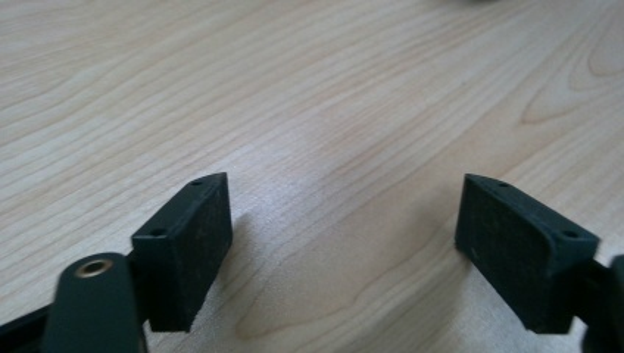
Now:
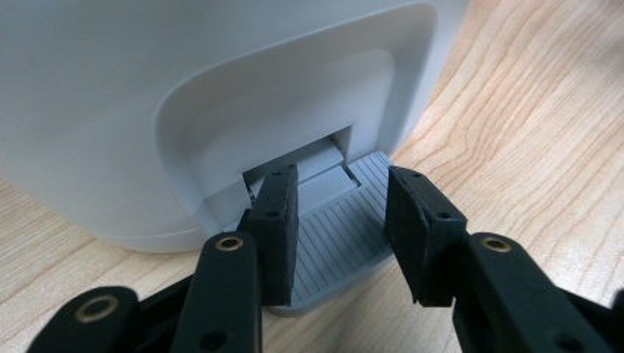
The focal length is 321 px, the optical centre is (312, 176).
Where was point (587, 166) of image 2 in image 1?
out of view
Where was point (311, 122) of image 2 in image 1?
out of view
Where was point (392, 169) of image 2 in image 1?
on the gripper
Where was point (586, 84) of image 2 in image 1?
out of view
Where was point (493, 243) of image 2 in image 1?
on the gripper
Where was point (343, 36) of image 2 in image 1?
out of view
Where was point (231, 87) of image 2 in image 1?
out of view
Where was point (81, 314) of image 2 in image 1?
on the gripper
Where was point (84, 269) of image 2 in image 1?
out of view
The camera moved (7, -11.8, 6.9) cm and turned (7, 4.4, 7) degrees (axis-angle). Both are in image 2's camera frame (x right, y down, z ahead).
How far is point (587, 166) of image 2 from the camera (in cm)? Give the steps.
Same point in image 1: out of view, so can't triangulate
Depth ≈ 13.9 cm
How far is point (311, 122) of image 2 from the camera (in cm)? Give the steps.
Same point in image 1: out of view, so can't triangulate
Depth ≈ 9.8 cm
